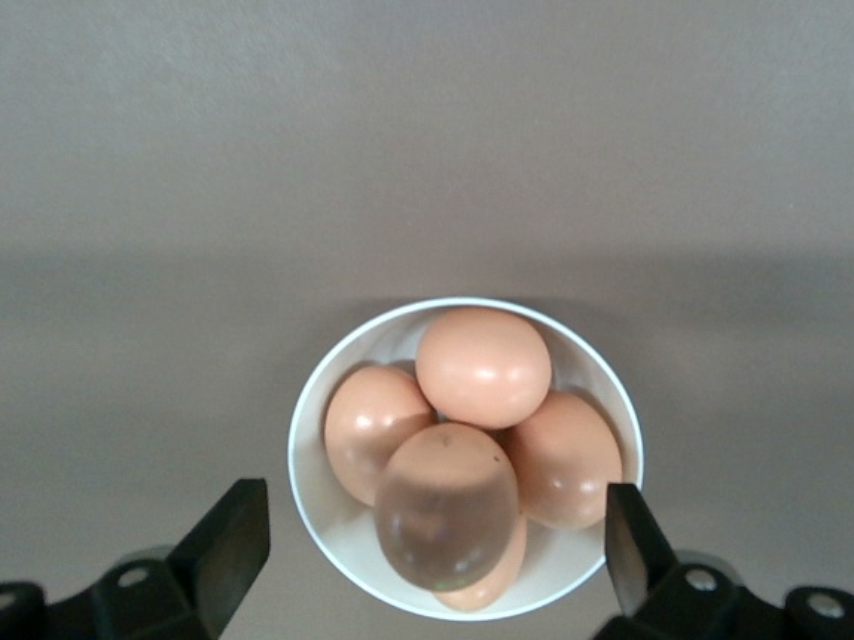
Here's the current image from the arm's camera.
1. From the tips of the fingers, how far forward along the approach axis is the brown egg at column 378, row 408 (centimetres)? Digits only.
2.9
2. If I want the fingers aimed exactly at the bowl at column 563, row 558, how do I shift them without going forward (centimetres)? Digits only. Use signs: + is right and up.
(+4.1, -4.1)
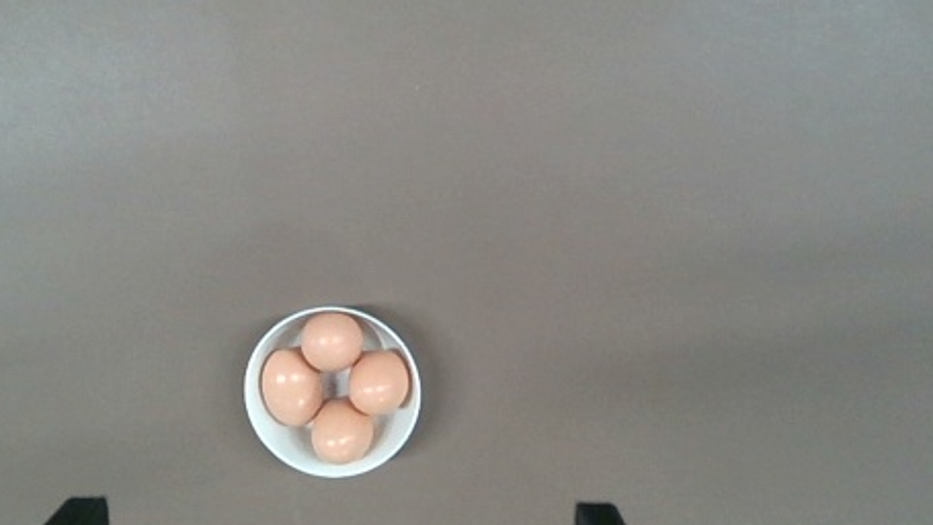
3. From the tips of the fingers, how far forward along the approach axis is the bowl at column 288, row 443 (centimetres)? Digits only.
36.9
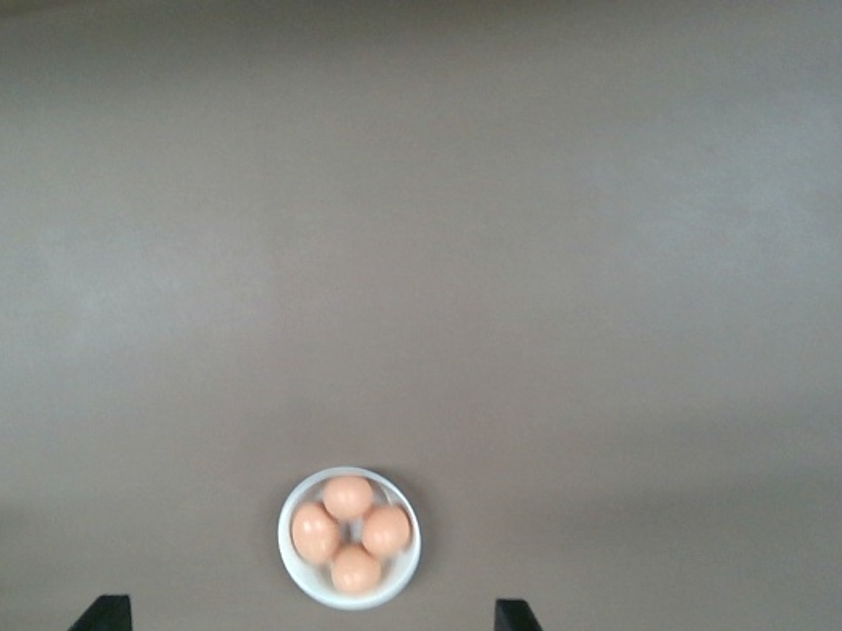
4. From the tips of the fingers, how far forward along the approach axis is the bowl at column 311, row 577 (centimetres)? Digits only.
35.1
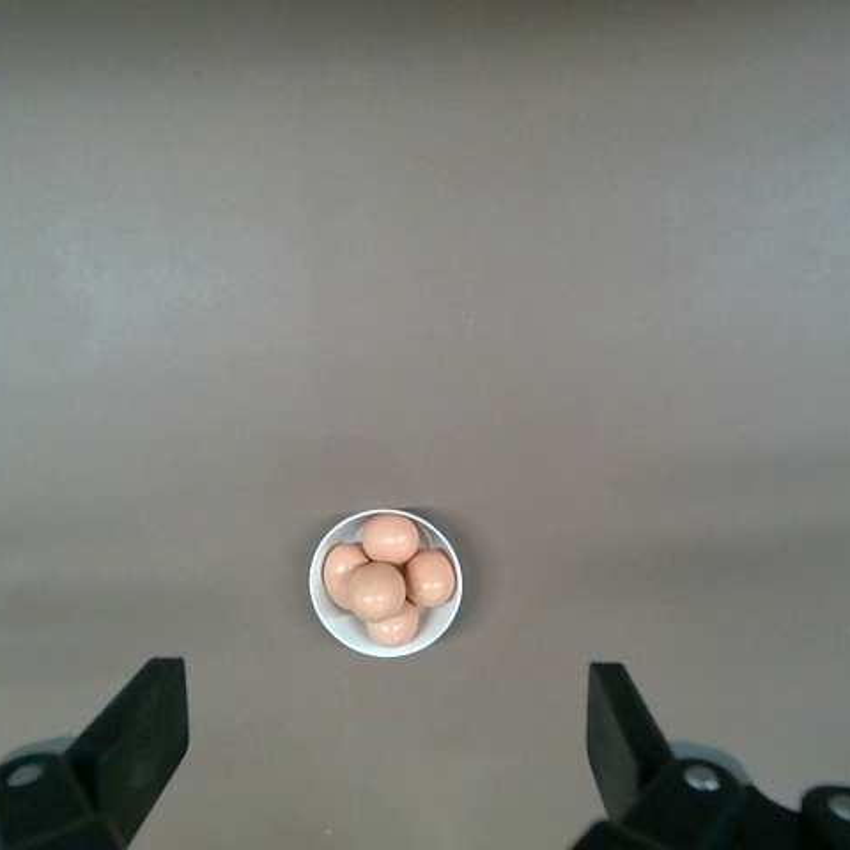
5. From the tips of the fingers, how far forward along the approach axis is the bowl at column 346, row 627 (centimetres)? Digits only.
36.5
